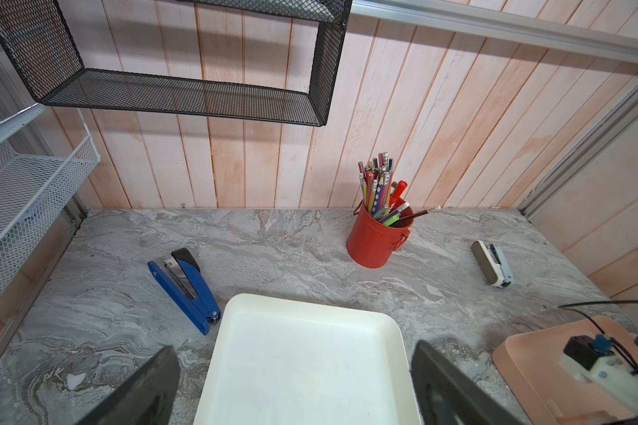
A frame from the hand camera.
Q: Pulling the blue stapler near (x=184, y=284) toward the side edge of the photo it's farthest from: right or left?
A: right
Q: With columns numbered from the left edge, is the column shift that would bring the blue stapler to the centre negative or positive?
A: positive
